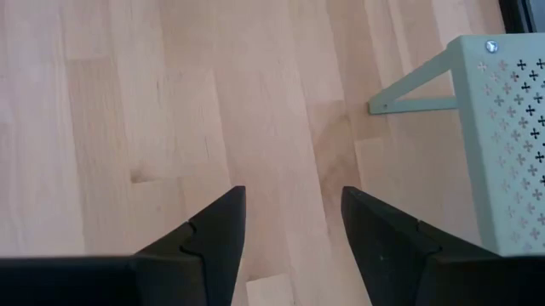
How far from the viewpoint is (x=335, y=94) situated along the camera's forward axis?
1.023ft

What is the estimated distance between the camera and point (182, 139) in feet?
0.915

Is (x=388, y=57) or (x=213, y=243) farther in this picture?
(x=388, y=57)

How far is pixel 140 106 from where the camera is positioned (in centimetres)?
27.5

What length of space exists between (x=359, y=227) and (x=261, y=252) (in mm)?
208

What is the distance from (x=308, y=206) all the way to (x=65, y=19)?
30.9cm

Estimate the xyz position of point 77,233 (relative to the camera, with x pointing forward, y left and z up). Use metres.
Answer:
(0.254, 0.179, -0.076)

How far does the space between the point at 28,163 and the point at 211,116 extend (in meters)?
0.173

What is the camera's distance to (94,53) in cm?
27.3

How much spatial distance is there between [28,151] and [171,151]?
0.128 meters

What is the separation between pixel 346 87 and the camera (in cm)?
31.5

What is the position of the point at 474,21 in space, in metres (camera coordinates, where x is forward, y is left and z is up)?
(0.354, -0.262, 0.168)

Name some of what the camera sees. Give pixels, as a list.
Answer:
- pale green mesh stand (507, 127)

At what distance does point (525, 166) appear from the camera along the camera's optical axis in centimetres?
18.0

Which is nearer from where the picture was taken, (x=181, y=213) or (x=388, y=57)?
(x=181, y=213)

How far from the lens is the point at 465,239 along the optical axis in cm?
31.9

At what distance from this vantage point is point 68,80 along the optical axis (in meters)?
0.267

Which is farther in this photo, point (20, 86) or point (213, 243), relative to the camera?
point (20, 86)
